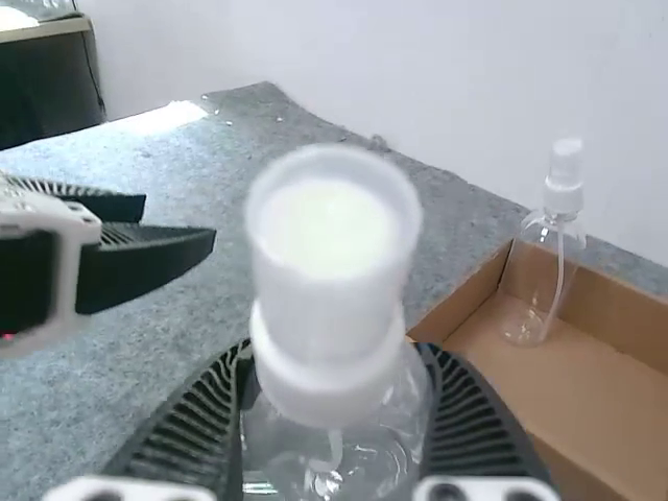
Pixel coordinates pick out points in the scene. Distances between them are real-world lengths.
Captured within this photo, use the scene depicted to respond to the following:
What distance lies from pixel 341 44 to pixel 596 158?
32.0 cm

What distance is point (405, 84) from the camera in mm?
533

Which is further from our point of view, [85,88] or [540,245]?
[85,88]

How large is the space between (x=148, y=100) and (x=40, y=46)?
1.082 ft

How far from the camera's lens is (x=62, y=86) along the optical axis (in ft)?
3.804

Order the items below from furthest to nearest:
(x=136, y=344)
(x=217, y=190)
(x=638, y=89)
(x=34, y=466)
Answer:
(x=217, y=190)
(x=638, y=89)
(x=136, y=344)
(x=34, y=466)

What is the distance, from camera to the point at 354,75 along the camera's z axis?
1.904 feet

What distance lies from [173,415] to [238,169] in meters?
0.446

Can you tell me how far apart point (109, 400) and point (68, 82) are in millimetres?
1148

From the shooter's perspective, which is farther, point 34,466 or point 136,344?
point 136,344

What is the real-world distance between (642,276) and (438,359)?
1.256 feet

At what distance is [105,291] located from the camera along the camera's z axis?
157 millimetres

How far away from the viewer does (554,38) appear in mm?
409

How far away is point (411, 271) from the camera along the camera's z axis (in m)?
0.398

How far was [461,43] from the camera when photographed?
467 millimetres

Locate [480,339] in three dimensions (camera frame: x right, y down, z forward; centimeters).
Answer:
(9.7, 6.3, 33.5)

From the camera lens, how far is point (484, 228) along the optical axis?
1.492 ft

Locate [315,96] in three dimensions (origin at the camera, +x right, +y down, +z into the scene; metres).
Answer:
(-0.039, -0.212, 0.645)

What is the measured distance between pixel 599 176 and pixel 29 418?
18.67 inches

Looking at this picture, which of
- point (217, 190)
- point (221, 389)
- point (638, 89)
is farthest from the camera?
point (217, 190)

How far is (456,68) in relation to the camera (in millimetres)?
482

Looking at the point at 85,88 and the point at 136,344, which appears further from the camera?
the point at 85,88

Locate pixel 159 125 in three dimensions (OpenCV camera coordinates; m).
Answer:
(-0.228, -0.155, 0.581)
